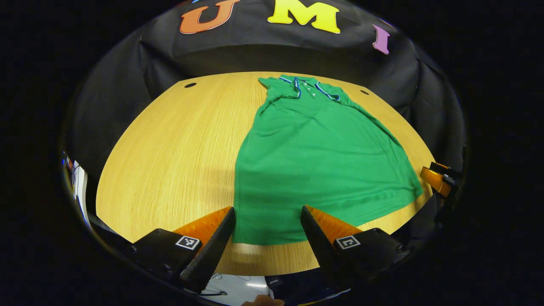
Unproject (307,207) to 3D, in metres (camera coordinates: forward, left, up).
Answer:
(0.143, -0.041, -0.066)

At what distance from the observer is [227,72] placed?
1.646ft

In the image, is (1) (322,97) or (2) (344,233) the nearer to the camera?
(2) (344,233)

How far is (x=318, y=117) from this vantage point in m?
0.272

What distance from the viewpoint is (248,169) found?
0.614 feet

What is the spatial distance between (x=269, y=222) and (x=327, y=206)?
0.263ft

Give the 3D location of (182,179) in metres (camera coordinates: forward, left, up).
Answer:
(0.171, 0.132, -0.039)

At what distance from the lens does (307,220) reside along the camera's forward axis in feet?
0.397

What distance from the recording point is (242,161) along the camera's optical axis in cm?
19.5

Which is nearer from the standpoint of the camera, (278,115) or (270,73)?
(278,115)

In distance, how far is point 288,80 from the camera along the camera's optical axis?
394 millimetres

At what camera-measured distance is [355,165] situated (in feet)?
0.647

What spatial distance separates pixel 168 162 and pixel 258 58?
0.586 meters

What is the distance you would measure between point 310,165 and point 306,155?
0.020 m

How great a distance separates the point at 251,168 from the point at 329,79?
2.151 ft

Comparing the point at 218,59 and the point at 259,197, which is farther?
the point at 218,59

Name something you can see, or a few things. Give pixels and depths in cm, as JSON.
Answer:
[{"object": "green polo shirt", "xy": [315, 153], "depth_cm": 21.0}, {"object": "wooden table", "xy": [170, 148], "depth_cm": 20.5}]

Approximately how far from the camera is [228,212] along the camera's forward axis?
13.1 centimetres
